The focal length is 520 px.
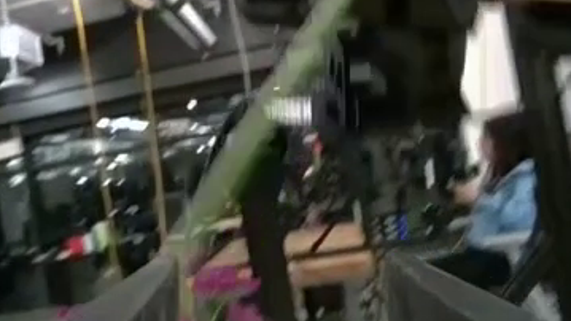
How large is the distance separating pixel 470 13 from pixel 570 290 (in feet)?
1.585

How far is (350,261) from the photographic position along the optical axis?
6.138ft

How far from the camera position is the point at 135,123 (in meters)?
4.621

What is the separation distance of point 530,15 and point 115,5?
15.770 feet

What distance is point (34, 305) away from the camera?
4521mm

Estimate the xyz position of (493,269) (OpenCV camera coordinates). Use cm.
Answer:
(84.2, 44.7, 215.6)

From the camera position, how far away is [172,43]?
4.653 meters

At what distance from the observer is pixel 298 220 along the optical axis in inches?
92.61

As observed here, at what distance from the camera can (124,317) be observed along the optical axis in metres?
0.072

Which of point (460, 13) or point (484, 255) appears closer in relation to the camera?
point (460, 13)

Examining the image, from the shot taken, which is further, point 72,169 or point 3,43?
point 72,169

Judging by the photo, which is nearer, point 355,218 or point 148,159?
point 355,218

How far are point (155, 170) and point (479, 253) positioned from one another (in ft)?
10.278

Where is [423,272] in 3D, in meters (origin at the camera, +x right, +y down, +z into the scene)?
(0.025, 0.020, 0.094)

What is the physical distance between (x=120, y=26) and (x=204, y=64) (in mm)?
855

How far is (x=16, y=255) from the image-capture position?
14.864ft

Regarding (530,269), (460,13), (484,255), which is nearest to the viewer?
(460,13)

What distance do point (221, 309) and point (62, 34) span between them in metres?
4.859

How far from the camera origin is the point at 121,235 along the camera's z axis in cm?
439.2

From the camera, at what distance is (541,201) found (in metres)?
0.618

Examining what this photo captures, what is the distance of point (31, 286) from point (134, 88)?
208.2 cm

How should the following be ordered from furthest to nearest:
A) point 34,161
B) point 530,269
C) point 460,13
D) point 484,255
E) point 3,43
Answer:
point 34,161 → point 3,43 → point 484,255 → point 530,269 → point 460,13

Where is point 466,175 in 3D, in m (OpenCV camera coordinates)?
(0.818, 0.072, 2.427)
